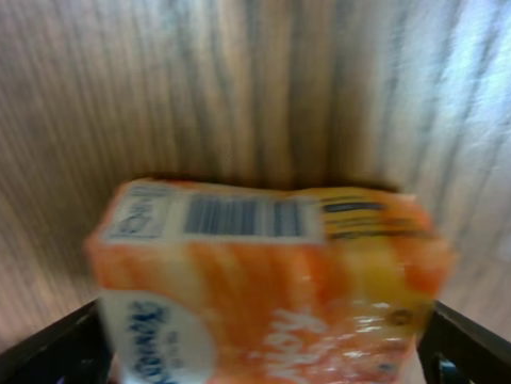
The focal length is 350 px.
Query: From the end effector's own viewpoint, up or down to point at the barcode at 221,214?
Result: Up.
Query: What's the camera's distance to the orange Kleenex tissue pack at 272,286? I need it in centimeters. Roughly is fine. Write numbers in words.
Result: Seven centimetres.
Query: To get the orange Kleenex tissue pack at 272,286 straight ahead of the gripper, up or down in its camera view?
Result: Up.
